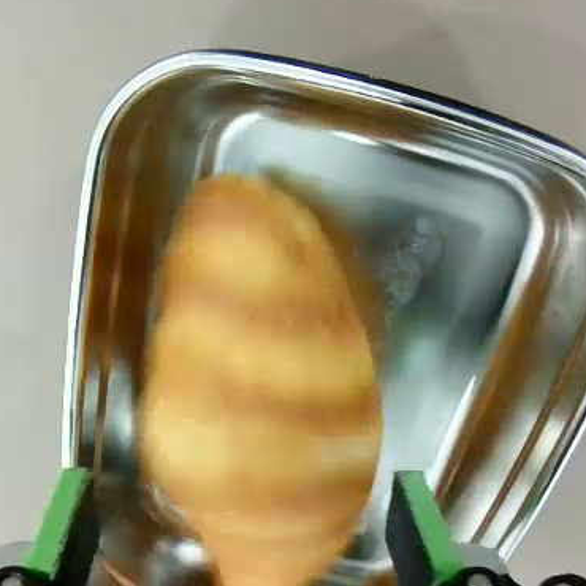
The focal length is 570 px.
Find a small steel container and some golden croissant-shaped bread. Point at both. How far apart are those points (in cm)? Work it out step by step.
Small steel container: pixel (501, 236), depth ~ 15.5 cm
Golden croissant-shaped bread: pixel (262, 417), depth ~ 14.4 cm
Difference across the image ~ 8.6 cm
Depth difference = 15.5 - 14.4 = 1.1 cm
Straight-line distance = sqrt(difference across the image**2 + depth difference**2) = sqrt(8.6**2 + 1.1**2) = 8.7 cm
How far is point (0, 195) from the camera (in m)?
0.192
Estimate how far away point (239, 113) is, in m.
0.158
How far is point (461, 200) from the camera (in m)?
0.155
